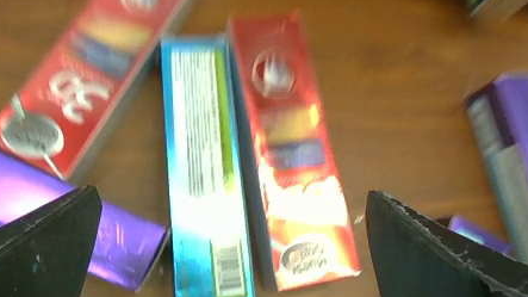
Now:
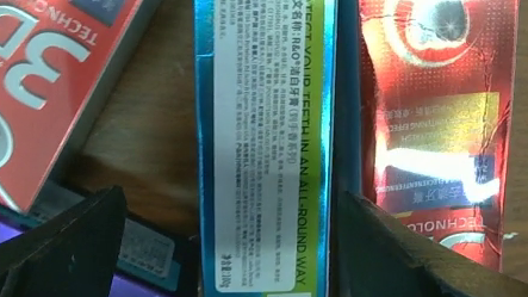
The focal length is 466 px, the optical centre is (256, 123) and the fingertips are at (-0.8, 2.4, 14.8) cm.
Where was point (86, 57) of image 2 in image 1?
[108, 97]
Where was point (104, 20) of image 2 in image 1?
[118, 80]
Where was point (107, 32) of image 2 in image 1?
[119, 85]
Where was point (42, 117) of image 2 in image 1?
[82, 127]
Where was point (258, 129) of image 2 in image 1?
[197, 127]
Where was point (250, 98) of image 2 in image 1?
[192, 113]
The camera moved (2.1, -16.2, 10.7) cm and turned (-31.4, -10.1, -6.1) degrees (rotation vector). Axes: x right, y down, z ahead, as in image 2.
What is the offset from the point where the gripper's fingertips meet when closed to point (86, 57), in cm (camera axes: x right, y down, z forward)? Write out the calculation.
Same point in image 1: (108, 97)
Lens distortion: small
Corrected for the turn = (108, 97) rotated by (31.4, 10.1, 6.1) degrees = (194, -206)
Shift in y = -206 - 57 = -263 px
Pixels from centre = -206 - 123 = -329 px
Depth = (focal length × move down - pixels from centre × move ahead) / shift = (466 × (-16.2) - (-329) × 10.7) / (-263) = (-7549.2 - (-3520.3)) / (-263) = -4028.9 / (-263) = 15.3 cm
Right of the camera = (x - centre x) × depth / focal length = (86 - 256) × 15.3 / 466 = -5.6 cm
Down from the camera = (y - centre y) × depth / focal length = (57 - 123) × 15.3 / 466 = -2.2 cm
From the fingertips = (right, down, depth) - fingertips = (-5.6, -2.2, 15.3) - (-0.8, 2.4, 14.8) = (-4.8, -4.6, 0.5) cm
Is that point where the fingertips would close? no
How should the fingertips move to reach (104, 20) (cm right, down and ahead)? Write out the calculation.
Same point in image 1: (118, 80)
Lens distortion: small
Corrected for the turn = (118, 80) rotated by (31.4, 10.1, 6.1) degrees = (205, -230)
Shift in y = -230 - 20 = -250 px
Pixels from centre = -230 - 123 = -353 px
Depth = (focal length × move down - pixels from centre × move ahead) / shift = (466 × (-16.2) - (-353) × 10.7) / (-250) = (-7549.2 - (-3777.1)) / (-250) = -3772.1 / (-250) = 15.1 cm
Right of the camera = (x - centre x) × depth / focal length = (104 - 256) × 15.1 / 466 = -4.9 cm
Down from the camera = (y - centre y) × depth / focal length = (20 - 123) × 15.1 / 466 = -3.3 cm
From the fingertips = (right, down, depth) - fingertips = (-4.9, -3.3, 15.1) - (-0.8, 2.4, 14.8) = (-4.1, -5.7, 0.3) cm
Is that point where the fingertips would close? no
